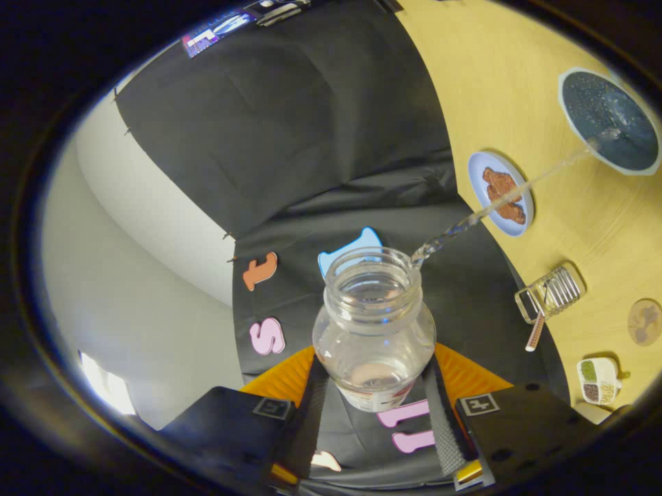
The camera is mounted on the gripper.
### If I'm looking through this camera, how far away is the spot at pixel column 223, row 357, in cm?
158.8 cm

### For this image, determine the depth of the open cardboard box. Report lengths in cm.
Not in frame

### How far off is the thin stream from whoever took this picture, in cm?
32.2 cm

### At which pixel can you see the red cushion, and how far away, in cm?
No red cushion visible

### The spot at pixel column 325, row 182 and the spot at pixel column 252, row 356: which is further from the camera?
The spot at pixel column 325, row 182

